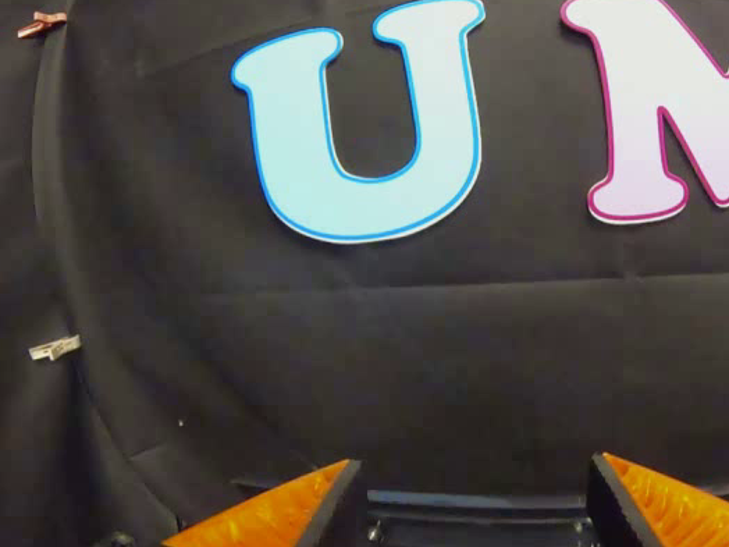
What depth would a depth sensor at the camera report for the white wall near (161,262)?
white wall not found
Point to a black cloth wall.
(482,344)
